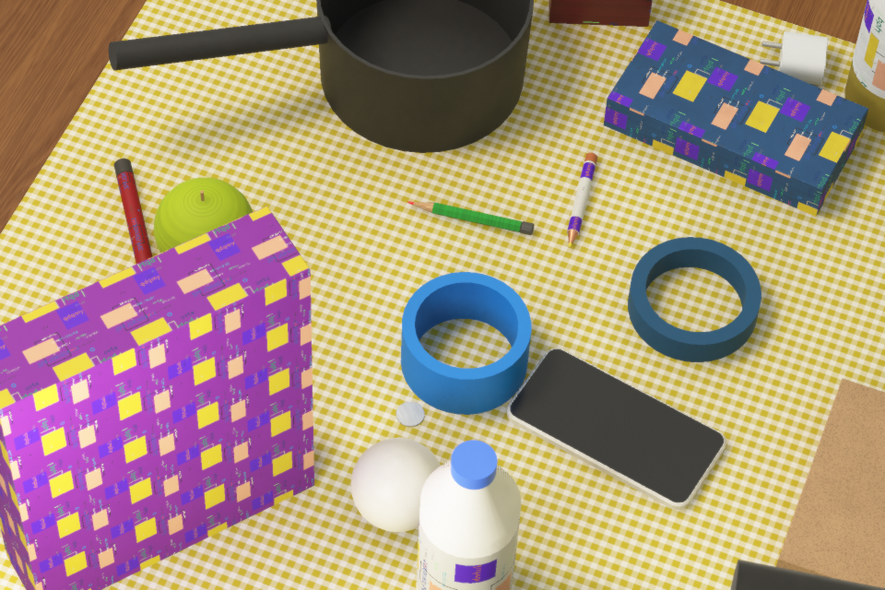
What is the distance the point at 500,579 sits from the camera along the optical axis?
1.751 meters

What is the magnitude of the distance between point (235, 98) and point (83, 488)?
1.553ft

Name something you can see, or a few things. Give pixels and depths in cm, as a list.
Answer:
- marker (133, 210): 197.6 cm

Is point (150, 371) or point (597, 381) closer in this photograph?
point (150, 371)

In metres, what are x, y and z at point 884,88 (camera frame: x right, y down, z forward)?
(0.347, -0.162, 2.019)

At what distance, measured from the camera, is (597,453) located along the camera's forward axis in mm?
1872

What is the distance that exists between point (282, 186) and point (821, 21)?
4.981 feet

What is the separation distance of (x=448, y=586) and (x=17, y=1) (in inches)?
70.39

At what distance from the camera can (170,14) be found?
210.7 centimetres

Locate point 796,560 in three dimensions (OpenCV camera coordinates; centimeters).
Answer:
(24.8, 18.6, 180.1)

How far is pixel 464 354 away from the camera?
192.7cm

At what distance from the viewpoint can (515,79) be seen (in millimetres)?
2024

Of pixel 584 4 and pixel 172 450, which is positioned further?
pixel 584 4

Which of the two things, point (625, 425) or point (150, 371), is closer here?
point (150, 371)

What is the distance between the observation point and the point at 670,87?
2033 mm

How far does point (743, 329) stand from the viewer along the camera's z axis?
1.918 metres

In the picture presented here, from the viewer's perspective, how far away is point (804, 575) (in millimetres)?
1226

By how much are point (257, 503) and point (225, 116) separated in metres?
0.365
